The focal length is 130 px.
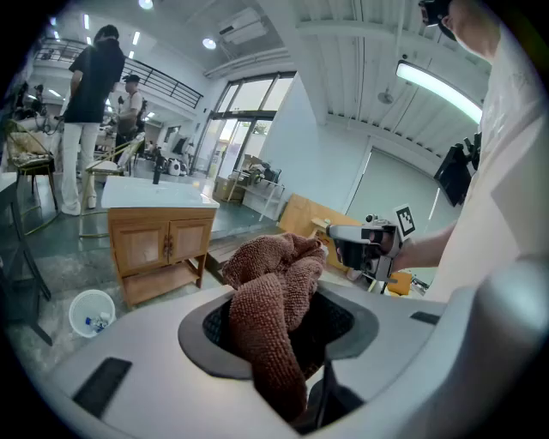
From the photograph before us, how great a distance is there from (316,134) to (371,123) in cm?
114.6

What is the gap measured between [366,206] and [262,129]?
10.748 ft

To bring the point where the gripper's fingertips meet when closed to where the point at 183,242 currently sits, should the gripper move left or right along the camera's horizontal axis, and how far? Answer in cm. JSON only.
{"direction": "left", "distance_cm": 54.7}

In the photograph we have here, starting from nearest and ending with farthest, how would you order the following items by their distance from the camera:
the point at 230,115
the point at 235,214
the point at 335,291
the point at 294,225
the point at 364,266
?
the point at 335,291 → the point at 364,266 → the point at 235,214 → the point at 294,225 → the point at 230,115

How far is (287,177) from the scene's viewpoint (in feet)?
9.07

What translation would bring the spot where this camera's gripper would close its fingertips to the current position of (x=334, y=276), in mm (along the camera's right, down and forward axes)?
(970, 924, 1871)

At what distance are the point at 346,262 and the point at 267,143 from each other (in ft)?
10.99

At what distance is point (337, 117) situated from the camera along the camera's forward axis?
84.96 inches

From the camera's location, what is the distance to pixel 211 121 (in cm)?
372.8

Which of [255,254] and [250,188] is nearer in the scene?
[255,254]

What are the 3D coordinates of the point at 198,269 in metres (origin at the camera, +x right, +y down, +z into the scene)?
(-0.608, 0.399, 0.891)

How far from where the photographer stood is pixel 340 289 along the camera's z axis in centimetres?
7.7

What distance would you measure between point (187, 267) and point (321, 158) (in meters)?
2.79

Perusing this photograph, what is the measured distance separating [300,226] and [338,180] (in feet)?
3.93

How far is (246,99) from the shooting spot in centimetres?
333.9

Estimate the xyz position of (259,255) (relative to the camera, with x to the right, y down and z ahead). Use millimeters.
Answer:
(-11, 25, 85)

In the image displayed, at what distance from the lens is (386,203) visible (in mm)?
1996

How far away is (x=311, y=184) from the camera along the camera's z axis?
2565 mm

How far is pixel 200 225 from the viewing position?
721 mm

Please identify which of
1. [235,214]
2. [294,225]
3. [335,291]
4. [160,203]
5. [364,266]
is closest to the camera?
[335,291]

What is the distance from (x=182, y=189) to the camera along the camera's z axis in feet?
2.52

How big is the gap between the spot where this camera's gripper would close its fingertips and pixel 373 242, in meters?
0.20

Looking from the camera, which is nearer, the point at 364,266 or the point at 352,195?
the point at 364,266

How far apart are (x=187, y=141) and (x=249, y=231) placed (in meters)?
4.73

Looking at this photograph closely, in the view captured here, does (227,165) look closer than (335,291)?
No

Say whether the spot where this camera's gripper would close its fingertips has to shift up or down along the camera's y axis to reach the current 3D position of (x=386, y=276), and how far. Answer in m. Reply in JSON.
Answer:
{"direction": "down", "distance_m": 0.062}

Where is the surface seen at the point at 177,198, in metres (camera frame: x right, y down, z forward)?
(-0.535, -0.111, 0.598)
